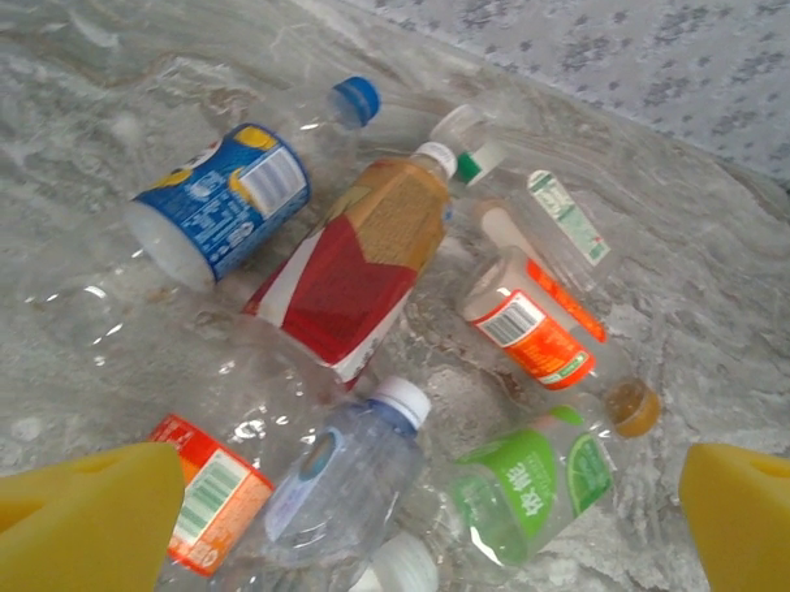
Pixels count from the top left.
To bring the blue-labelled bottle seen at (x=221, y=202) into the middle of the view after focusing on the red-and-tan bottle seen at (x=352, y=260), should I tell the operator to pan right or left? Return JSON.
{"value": "left"}
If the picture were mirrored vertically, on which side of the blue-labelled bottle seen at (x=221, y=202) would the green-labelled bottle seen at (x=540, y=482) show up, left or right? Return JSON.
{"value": "right"}
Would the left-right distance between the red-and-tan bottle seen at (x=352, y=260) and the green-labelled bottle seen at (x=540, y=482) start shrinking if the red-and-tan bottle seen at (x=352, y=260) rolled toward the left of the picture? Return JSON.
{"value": "no"}
